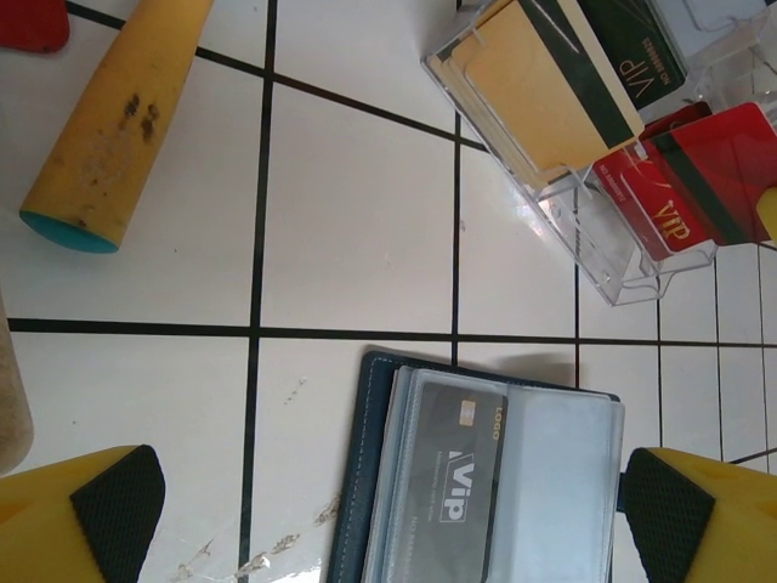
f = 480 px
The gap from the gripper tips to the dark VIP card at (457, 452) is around 12.8 centimeters.
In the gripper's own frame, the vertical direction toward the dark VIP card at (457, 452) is down.
